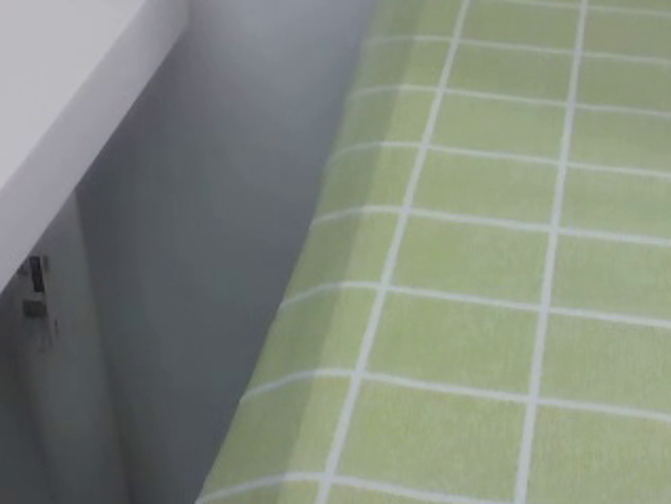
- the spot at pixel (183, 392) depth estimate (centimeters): 76.7
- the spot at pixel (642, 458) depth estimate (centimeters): 31.5
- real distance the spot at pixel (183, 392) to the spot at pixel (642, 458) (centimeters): 48.3
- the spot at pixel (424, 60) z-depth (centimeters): 48.5
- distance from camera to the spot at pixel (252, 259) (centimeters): 69.7
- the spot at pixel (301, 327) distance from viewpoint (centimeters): 36.2
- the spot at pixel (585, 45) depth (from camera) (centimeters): 49.2
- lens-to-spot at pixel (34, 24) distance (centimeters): 53.8
